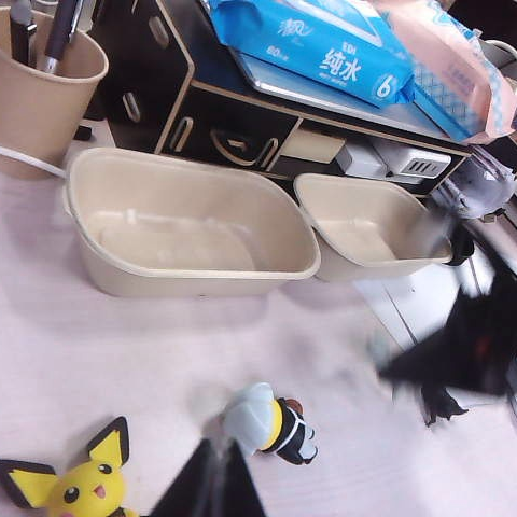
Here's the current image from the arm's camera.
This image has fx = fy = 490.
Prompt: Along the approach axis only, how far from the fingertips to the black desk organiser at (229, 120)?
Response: Roughly 307 millimetres ahead of the tips.

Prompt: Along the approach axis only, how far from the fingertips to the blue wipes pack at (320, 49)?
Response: Roughly 352 millimetres ahead of the tips.

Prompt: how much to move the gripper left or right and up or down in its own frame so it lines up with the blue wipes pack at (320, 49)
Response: Shift 45 millimetres right and 37 millimetres up.

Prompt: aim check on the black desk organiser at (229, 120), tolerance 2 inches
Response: yes

